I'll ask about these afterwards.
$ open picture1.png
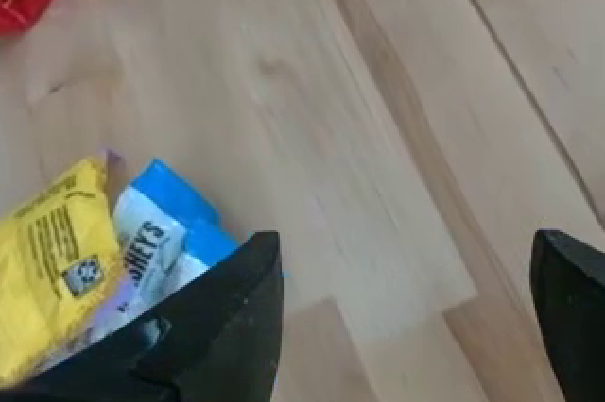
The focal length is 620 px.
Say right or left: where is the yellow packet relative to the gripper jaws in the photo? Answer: left
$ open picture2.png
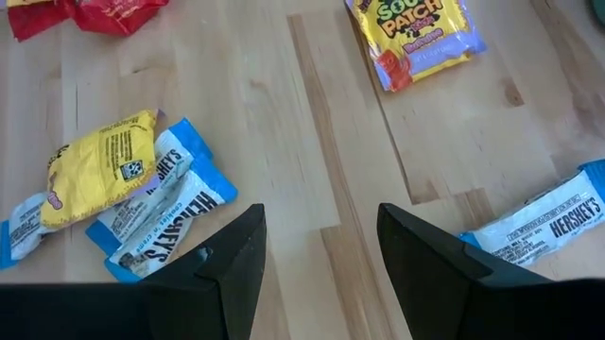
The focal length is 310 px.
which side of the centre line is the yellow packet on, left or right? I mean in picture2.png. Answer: left
